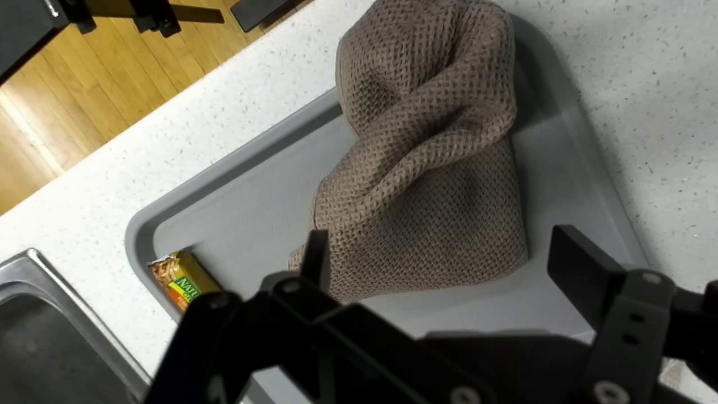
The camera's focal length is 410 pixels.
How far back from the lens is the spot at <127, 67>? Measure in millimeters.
1296 millimeters

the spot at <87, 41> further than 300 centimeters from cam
no

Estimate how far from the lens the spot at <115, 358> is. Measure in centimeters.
49.3 centimeters

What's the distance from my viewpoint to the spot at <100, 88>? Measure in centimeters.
134.3 centimeters

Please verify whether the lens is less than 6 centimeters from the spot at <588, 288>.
no

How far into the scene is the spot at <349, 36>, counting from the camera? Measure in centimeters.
27.0 centimeters

